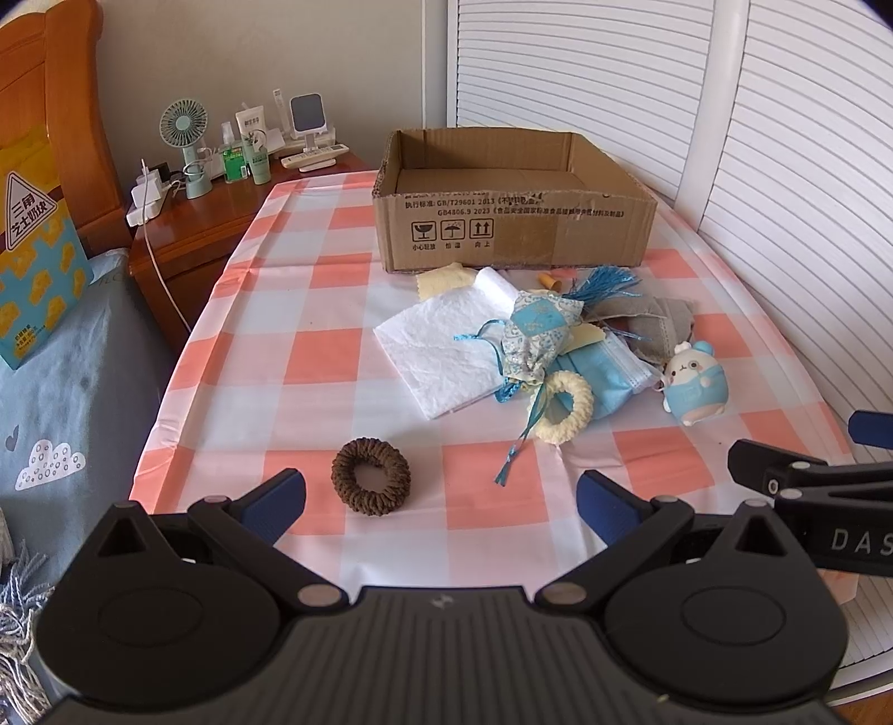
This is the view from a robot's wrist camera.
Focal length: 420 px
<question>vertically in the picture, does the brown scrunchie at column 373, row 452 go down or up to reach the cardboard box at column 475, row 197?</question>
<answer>up</answer>
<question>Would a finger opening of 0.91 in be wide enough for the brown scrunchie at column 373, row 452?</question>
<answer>no</answer>
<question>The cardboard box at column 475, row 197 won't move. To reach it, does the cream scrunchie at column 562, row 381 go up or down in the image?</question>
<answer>up</answer>
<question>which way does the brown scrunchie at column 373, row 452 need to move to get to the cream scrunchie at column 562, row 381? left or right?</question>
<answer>right</answer>
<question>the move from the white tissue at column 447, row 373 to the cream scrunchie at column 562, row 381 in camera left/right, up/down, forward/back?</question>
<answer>right by 2.7 in, down by 0.2 in, back by 1.3 in</answer>
